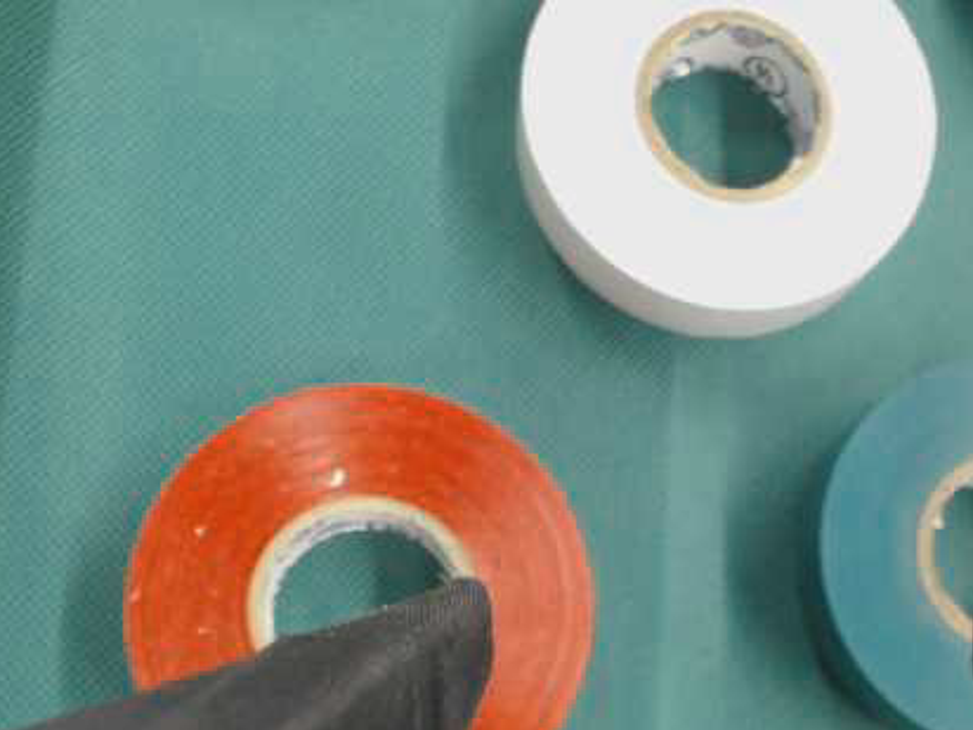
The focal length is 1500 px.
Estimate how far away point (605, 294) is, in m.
0.276
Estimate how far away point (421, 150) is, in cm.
27.7
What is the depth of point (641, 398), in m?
0.279
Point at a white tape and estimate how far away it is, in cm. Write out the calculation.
Pixel: (697, 258)
Edge pixels: (520, 168), (929, 168)
Apparent size = 929 - 520 = 409 px
Physical size ≈ 7.5 cm
Distance = focal length × physical size / apparent size = 1500 × 7.5 / 409 = 27.5 cm
